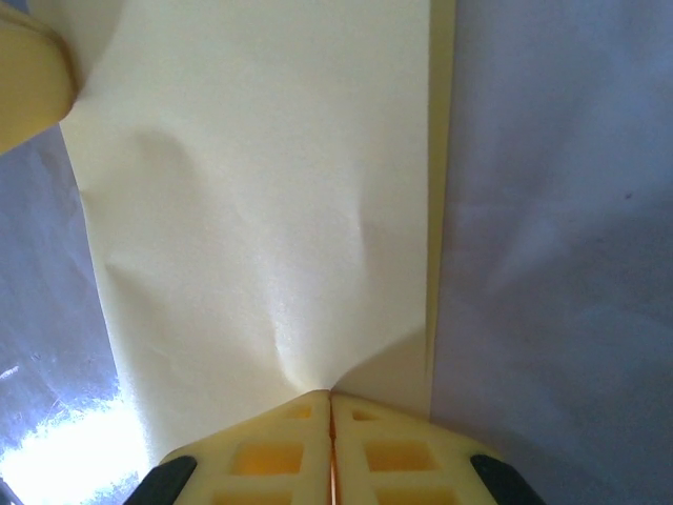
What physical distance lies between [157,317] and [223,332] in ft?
0.080

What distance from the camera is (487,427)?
72 mm

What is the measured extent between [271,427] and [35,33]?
0.293ft

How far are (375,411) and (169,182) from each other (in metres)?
0.065

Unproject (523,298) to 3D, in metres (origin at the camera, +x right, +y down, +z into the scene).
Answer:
(0.028, 0.006, 0.062)

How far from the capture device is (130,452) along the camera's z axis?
15.9cm

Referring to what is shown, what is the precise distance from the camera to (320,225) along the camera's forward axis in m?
0.075

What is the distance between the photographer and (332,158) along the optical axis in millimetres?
69

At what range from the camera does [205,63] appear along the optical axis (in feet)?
0.247

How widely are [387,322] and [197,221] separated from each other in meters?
0.047

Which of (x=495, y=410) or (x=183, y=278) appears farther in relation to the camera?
(x=183, y=278)

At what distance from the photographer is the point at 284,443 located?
0.230 feet

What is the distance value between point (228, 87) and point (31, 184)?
9.9 cm

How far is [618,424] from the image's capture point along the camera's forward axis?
6.0 centimetres

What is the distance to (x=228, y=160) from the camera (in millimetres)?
81

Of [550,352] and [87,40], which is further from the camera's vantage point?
[87,40]

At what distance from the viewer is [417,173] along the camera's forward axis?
2.48 inches

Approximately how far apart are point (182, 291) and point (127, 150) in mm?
35

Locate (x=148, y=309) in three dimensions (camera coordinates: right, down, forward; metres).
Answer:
(-0.051, 0.014, 0.112)

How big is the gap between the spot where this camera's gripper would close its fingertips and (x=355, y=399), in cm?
1.1

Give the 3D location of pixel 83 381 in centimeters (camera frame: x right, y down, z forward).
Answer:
(-10.0, 4.9, 16.2)

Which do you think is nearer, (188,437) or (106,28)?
(106,28)

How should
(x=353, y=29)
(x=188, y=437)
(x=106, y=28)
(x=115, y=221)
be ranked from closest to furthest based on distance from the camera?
(x=353, y=29) < (x=106, y=28) < (x=115, y=221) < (x=188, y=437)

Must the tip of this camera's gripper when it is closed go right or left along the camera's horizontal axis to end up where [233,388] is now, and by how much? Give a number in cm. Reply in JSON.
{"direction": "left", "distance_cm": 2.7}

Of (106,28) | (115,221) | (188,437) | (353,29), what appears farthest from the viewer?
(188,437)

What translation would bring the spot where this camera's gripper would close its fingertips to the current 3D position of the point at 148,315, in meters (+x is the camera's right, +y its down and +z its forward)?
(-0.052, -0.019, 0.020)

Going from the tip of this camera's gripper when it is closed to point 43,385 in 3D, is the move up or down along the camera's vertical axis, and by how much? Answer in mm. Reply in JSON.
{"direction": "down", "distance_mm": 24}
